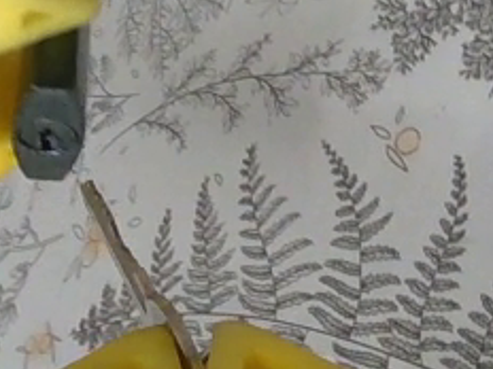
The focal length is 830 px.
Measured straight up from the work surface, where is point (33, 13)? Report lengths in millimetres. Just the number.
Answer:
108
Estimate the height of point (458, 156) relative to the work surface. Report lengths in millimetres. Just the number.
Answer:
0
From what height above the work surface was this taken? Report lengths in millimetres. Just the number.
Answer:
159
